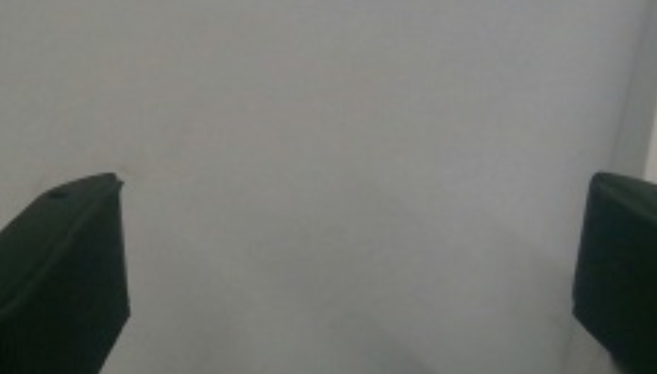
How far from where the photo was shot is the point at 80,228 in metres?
0.076

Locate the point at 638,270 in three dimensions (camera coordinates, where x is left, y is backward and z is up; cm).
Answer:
(-4.0, -8.2, -1.1)

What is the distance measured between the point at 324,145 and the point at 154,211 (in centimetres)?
4.8

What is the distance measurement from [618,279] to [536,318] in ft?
0.164

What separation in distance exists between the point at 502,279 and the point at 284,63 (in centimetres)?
9.2

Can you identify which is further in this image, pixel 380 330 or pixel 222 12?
pixel 222 12

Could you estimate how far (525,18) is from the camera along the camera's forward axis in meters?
0.201

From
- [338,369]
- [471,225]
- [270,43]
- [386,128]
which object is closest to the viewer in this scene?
[338,369]

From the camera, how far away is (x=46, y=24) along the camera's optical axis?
20.4cm

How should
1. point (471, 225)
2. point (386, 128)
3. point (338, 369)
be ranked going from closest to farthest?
point (338, 369)
point (471, 225)
point (386, 128)

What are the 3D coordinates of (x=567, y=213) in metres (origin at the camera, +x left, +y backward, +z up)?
(-0.056, -0.150, -0.006)

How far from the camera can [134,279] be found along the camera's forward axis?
0.139 m

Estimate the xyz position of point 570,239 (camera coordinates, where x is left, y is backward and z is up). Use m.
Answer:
(-0.055, -0.145, -0.012)

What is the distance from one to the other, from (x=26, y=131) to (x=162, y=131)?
0.132 ft

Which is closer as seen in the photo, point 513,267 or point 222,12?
point 513,267

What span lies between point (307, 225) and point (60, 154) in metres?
0.073

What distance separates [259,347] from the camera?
0.128 metres

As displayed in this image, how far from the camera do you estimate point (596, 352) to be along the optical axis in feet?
0.301

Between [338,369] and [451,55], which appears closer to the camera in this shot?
[338,369]

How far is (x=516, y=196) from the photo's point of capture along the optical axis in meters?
0.154

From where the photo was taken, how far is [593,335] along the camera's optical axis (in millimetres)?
90

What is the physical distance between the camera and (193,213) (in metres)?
0.151

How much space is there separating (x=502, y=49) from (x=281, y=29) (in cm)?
6.9
